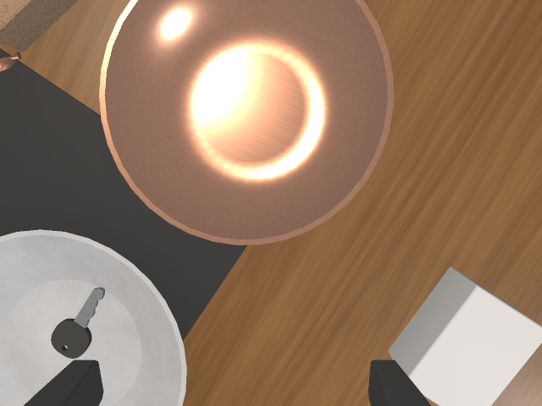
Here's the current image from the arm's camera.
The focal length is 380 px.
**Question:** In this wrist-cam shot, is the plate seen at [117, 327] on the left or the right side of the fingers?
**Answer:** left

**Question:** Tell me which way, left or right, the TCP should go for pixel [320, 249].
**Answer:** right

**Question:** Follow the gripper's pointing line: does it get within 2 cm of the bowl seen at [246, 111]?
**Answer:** no

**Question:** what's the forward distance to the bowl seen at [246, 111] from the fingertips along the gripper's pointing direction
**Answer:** 14.8 cm

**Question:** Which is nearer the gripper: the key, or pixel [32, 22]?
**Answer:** the key

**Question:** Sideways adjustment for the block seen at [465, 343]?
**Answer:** right 10.7 cm

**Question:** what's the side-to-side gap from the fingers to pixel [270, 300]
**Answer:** right 0.7 cm

